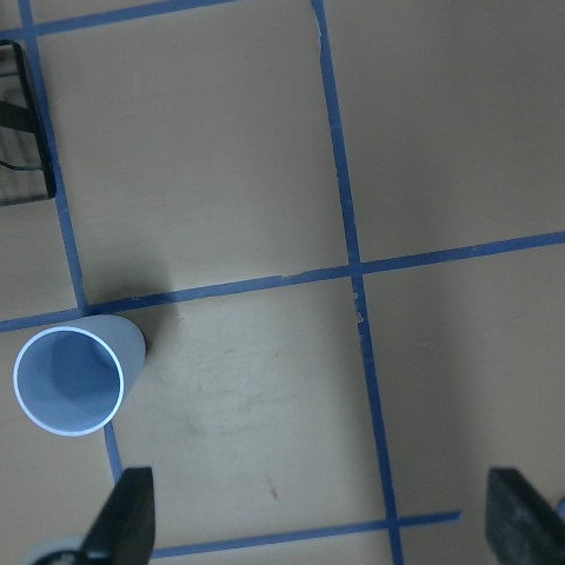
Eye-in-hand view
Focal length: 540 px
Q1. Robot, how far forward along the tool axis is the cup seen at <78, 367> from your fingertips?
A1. 30.2cm

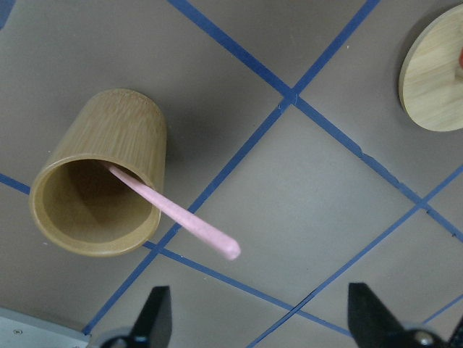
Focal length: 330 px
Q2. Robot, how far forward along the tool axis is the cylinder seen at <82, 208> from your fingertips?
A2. 10.6cm

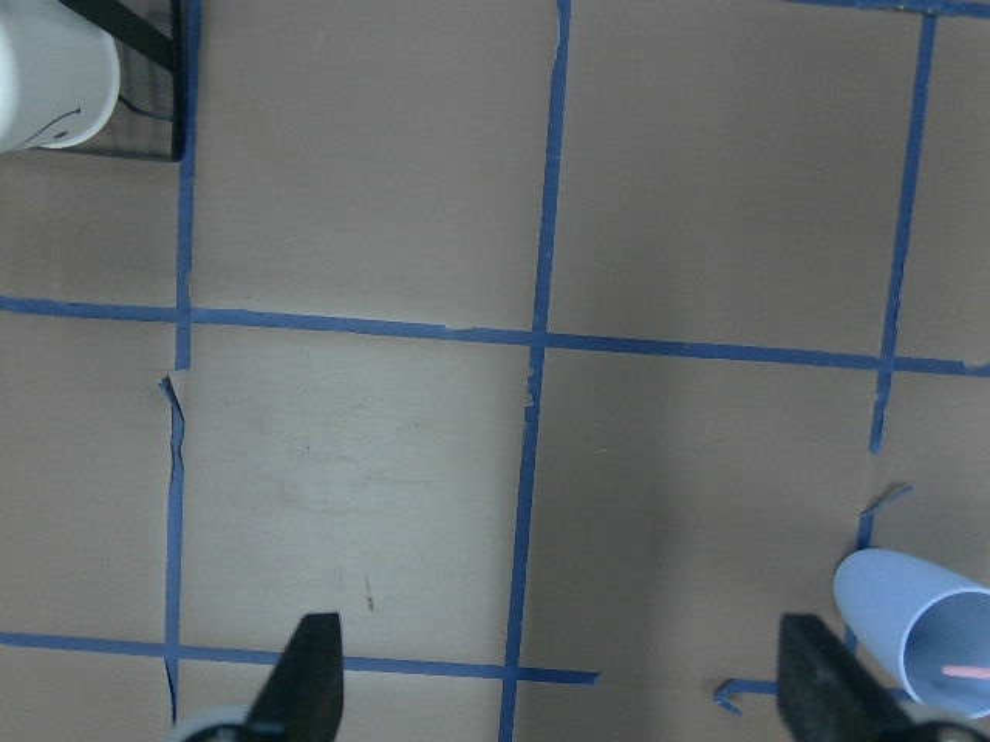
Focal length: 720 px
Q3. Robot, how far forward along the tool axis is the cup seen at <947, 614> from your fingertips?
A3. 28.9cm

